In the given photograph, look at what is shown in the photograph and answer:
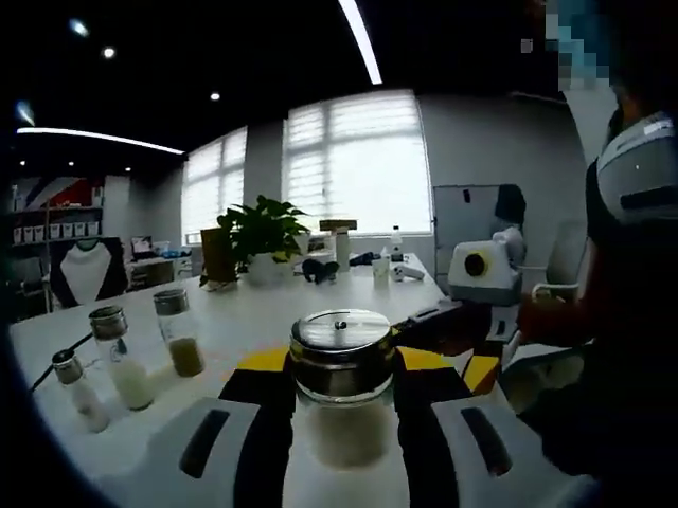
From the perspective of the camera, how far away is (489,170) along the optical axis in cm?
180.7

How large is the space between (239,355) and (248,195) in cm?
279.2

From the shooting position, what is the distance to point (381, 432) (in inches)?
6.38

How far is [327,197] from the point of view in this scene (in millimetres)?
2455

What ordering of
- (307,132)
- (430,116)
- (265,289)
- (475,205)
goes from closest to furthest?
1. (265,289)
2. (475,205)
3. (430,116)
4. (307,132)

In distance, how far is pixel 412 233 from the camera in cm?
220.5

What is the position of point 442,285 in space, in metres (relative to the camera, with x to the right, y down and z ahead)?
(0.875, 0.305, 1.884)

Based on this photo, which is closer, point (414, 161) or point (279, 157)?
point (414, 161)

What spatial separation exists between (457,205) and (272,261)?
5.474 ft

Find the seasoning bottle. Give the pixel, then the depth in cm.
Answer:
[342, 383], 8.0 cm

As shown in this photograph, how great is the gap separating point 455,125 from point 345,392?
8.436ft

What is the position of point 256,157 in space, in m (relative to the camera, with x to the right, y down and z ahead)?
(-1.193, -1.264, 2.623)

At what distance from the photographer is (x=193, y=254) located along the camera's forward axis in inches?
67.13

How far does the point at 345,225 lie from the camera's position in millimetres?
1831

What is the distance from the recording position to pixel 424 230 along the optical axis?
2.175 metres

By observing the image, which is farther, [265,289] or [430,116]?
[430,116]

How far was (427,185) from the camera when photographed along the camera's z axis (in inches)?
83.90

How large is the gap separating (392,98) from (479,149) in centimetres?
115.9
